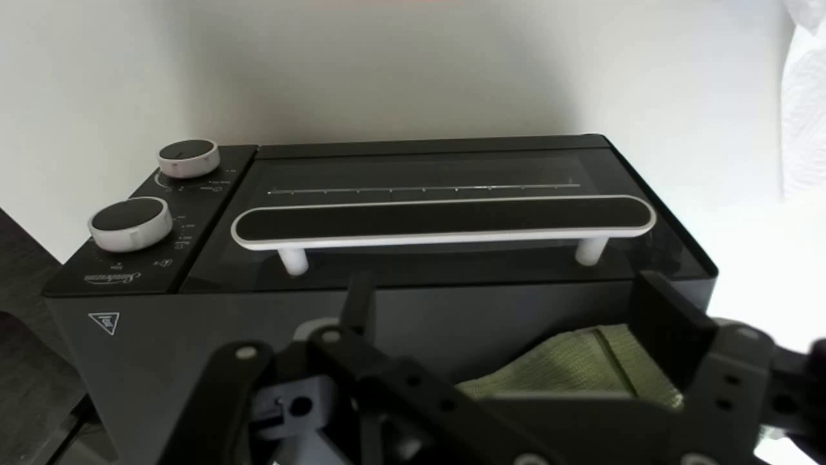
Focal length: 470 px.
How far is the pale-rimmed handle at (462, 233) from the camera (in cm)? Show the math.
Physical size ~ 19.8 cm
Opposite edges: (235, 241), (653, 227)
Size in pixels = sqrt((653 - 235)**2 + (241 - 227)**2) = 418 px
Distance from the camera = focal length * physical size / size in pixels = 470 * 19.8 / 418 = 22.3 cm
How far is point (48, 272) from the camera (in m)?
0.871
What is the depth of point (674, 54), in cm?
38.5
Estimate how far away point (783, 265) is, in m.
0.480
